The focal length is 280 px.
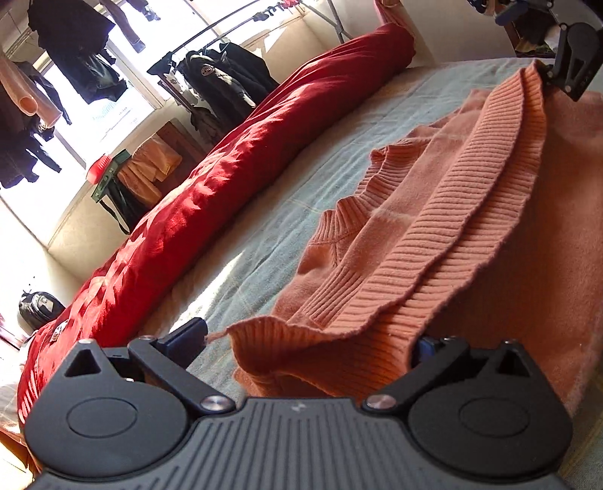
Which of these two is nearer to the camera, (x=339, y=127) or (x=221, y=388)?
(x=221, y=388)

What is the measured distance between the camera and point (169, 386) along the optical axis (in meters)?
0.07

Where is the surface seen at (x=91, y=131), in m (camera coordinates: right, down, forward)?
(-1.668, -0.986, 1.632)

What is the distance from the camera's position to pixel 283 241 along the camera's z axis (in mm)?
401

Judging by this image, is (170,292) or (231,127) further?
(231,127)

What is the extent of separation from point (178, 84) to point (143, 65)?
751 millimetres

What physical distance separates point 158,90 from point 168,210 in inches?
72.75

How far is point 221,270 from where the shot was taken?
470 mm

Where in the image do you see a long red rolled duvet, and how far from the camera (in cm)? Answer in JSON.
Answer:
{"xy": [226, 181], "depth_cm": 55.3}

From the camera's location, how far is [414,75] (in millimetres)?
581

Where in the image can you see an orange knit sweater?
(433, 211)

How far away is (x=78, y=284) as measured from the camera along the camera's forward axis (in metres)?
1.90

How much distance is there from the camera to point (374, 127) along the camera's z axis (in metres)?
0.48

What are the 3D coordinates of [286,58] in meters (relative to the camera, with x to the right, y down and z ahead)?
(-0.108, -1.748, 2.059)

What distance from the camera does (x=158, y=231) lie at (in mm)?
571

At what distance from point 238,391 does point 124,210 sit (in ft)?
5.29

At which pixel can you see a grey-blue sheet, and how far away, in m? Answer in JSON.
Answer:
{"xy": [283, 211], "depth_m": 0.470}

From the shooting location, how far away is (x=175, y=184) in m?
1.53

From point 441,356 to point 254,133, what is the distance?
62.1cm

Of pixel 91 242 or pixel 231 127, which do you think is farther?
pixel 91 242
